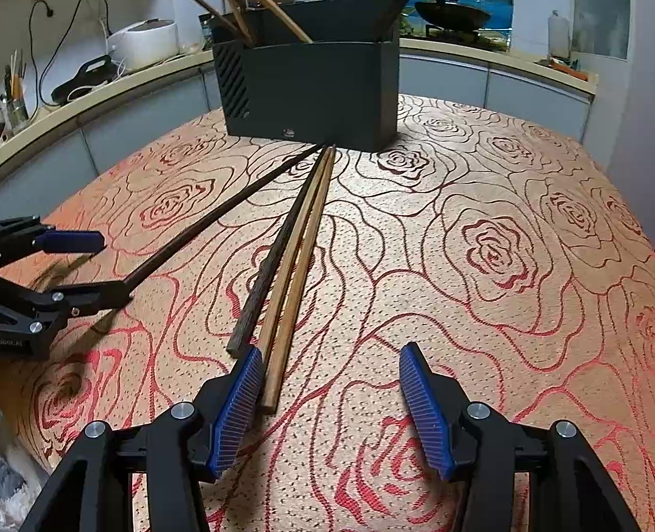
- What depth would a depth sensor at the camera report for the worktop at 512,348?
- 5.2 inches
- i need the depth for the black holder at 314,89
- 10.9 inches
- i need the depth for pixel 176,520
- 1.6 inches
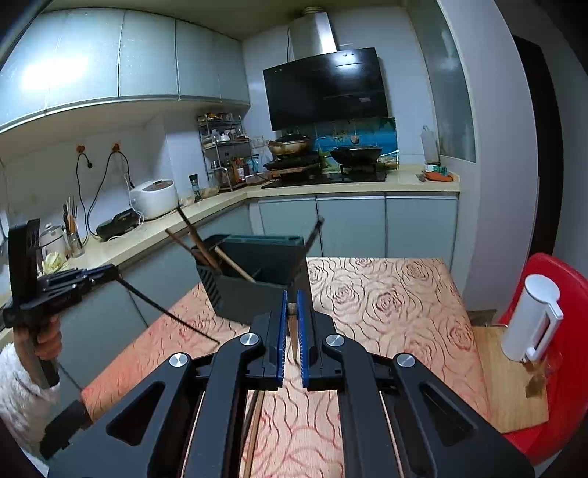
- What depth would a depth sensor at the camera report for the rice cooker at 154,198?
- 41.8 inches
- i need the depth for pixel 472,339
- 10.4 inches
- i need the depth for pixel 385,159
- 56.0 inches
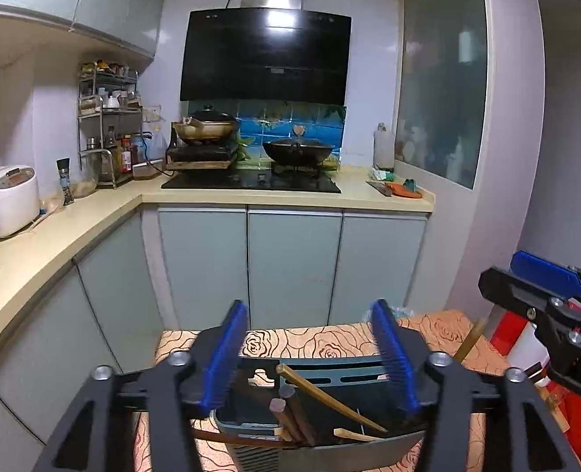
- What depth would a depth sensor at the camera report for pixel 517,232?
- 31.4 inches
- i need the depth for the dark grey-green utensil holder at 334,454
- 7.9 inches
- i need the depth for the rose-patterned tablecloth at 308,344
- 18.3 inches
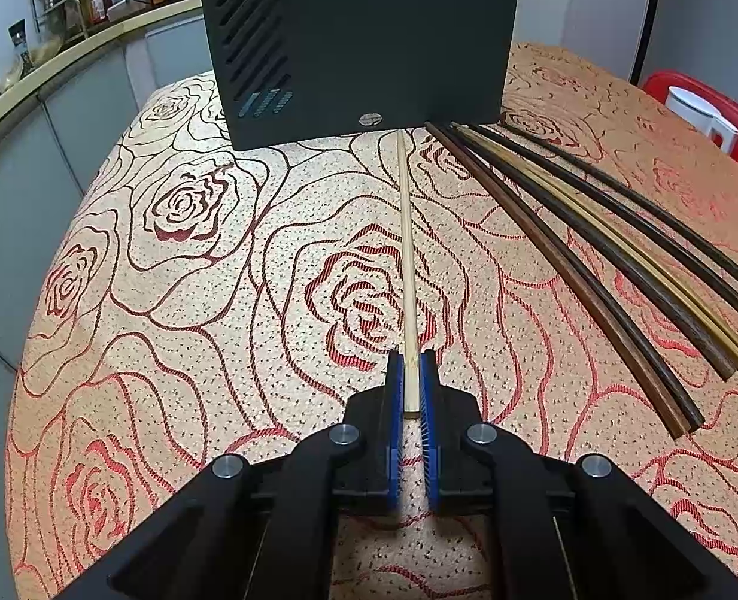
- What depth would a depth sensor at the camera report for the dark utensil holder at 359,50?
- 7.7 inches
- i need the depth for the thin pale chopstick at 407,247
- 6.8 inches
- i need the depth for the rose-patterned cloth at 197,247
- 7.1 inches
